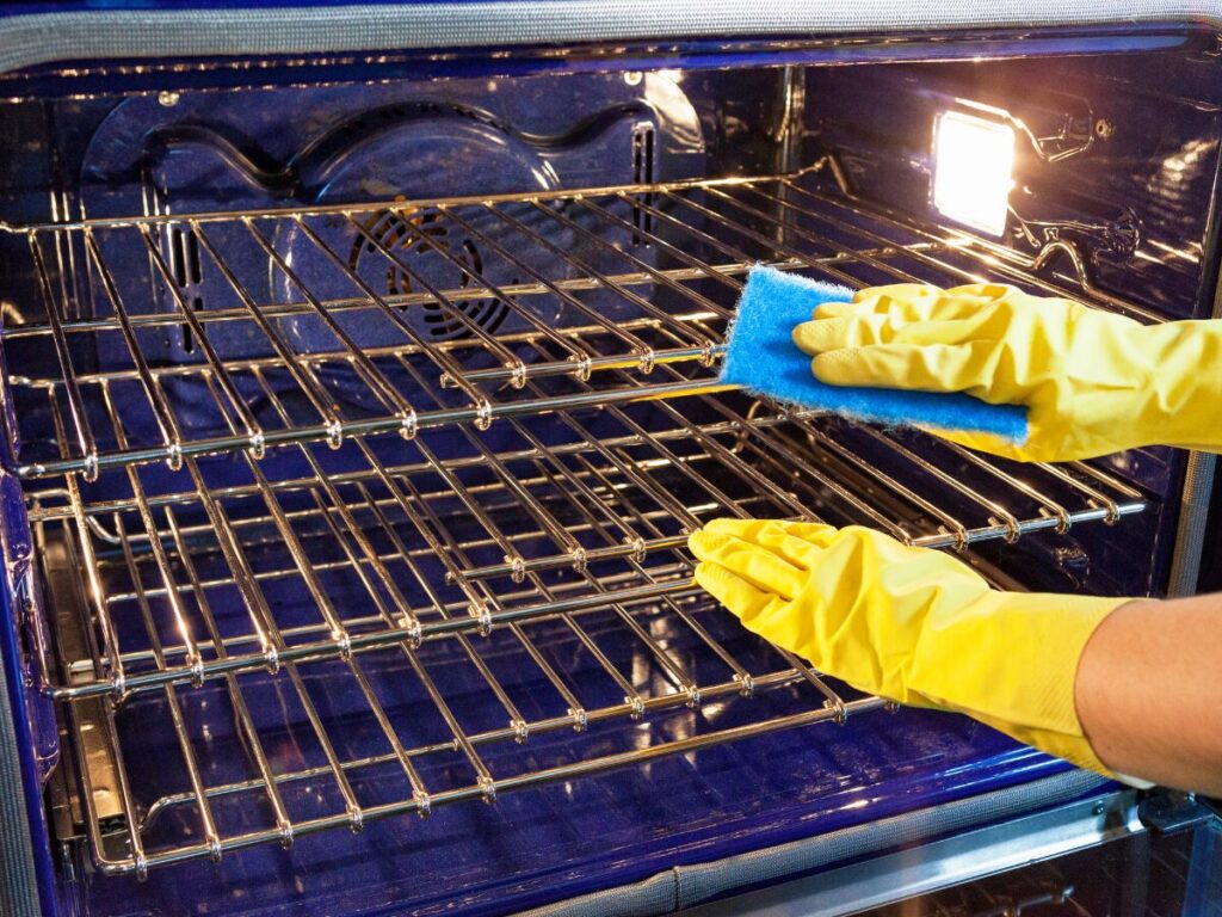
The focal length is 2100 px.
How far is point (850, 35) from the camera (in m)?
1.03
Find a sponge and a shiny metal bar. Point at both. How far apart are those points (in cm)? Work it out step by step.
Sponge: pixel (795, 379), depth ≈ 107.2 cm
Shiny metal bar: pixel (501, 783), depth ≈ 114.4 cm
Gap across the image ≈ 26.7 cm
Depth gap = 114.4 - 107.2 = 7.2 cm
Straight-line distance = √(gap across the image² + depth gap²) = √(26.7² + 7.2²) = 27.7 cm
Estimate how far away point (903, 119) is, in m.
1.38
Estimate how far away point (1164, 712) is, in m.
0.93
